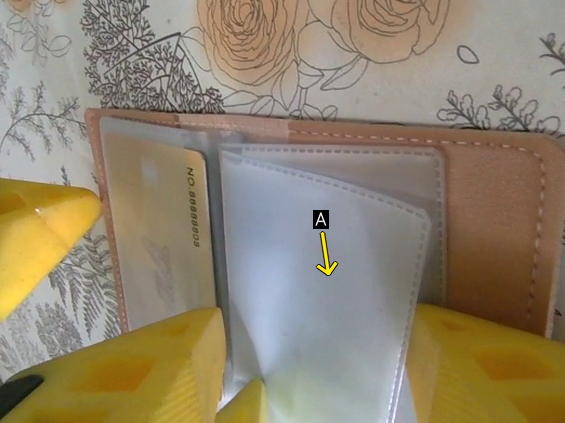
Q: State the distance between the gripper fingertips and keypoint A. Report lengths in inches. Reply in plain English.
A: The gap from the gripper tips to keypoint A is around 0.6 in.
